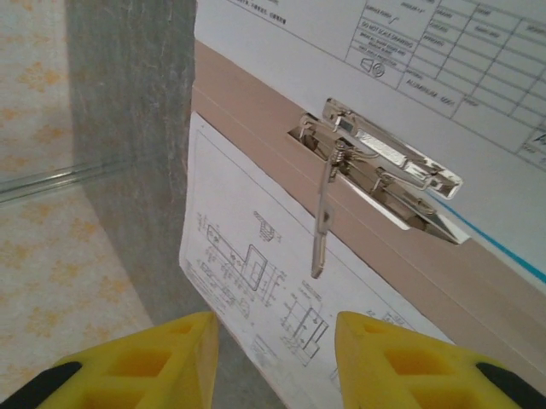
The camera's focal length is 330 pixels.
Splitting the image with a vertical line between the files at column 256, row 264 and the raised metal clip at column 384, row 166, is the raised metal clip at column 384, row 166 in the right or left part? Right.
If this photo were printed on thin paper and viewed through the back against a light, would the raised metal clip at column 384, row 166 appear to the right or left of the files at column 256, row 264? Left.
